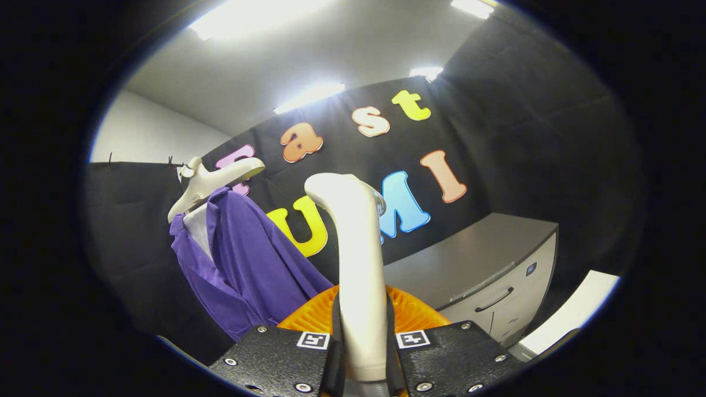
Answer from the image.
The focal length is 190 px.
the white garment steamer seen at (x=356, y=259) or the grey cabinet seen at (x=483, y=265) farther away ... the grey cabinet
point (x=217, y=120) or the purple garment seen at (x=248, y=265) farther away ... point (x=217, y=120)
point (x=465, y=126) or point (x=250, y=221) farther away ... point (x=465, y=126)
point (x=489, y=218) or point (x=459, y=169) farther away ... point (x=459, y=169)
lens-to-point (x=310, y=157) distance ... 0.885 m
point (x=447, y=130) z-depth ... 0.911 m
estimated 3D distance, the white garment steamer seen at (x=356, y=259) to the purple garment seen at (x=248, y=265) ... 0.303 m
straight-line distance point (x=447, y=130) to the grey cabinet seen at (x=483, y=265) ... 0.883 m
